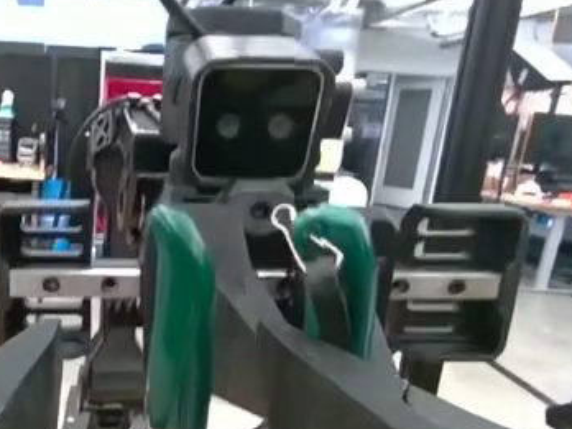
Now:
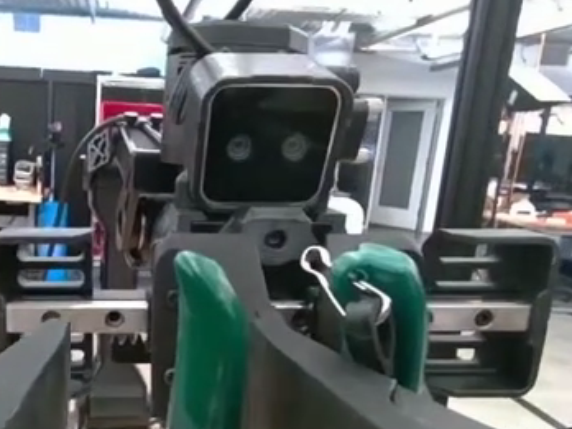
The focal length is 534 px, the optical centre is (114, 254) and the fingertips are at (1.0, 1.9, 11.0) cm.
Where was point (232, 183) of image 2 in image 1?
[221, 159]
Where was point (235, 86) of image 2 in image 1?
[223, 67]
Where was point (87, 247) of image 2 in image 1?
[88, 220]
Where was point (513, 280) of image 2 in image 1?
[487, 252]
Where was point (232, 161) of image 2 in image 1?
[222, 138]
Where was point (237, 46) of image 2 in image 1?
[229, 29]
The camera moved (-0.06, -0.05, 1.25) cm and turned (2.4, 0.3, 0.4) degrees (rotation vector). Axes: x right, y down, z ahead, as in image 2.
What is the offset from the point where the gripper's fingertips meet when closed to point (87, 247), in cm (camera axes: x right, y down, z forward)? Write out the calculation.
In image 1: (88, 220)
Lens distortion: small
With the camera's turn undone = (88, 220) rotated by (-2.4, -0.3, -0.4) degrees = (85, 243)
Disparity in y = 243 - 247 = -4 px, too small to triangulate
Depth by eye: about 17.4 cm
Right of the camera = (x - centre x) * depth / focal length = (87 - 114) * 17.4 / 534 = -0.9 cm
Down from the camera = (y - centre y) * depth / focal length = (247 - 254) * 17.4 / 534 = -0.2 cm
Offset = (right, down, depth) - fingertips = (-0.9, -0.2, 17.4) - (1.0, 1.9, 11.0) = (-1.9, -2.1, 6.4) cm
Between the fingers? no
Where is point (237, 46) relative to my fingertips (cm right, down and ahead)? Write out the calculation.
In image 1: (229, 29)
Lens distortion: small, but there's too little parallax to triangulate reliably
Depth by eye: about 22.4 cm
Right of the camera = (x - centre x) * depth / focal length = (237 - 114) * 22.4 / 534 = 5.2 cm
Down from the camera = (y - centre y) * depth / focal length = (46 - 254) * 22.4 / 534 = -8.7 cm
Offset = (right, down, depth) - fingertips = (5.2, -8.7, 22.4) - (1.0, 1.9, 11.0) = (4.2, -10.6, 11.4) cm
Between the fingers? no
